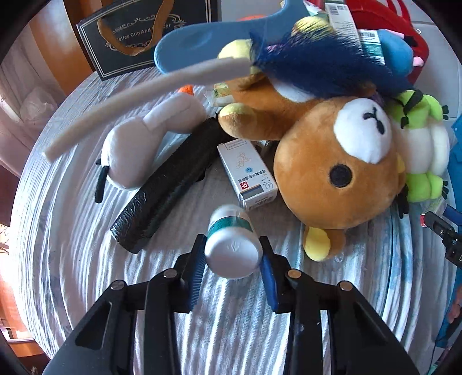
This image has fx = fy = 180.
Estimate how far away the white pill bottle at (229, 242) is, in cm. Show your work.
Actual size ≈ 3.2 cm
Edge pixels: (204, 251), (256, 233)
Size in the image = √((256 - 204)² + (251 - 233)²) = 55 px
Depth = focal length × actual size / size in the image = 180 × 3.2 / 55 = 10.5 cm
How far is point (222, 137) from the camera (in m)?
0.171
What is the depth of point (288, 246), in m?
0.150
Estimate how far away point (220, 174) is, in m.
0.175
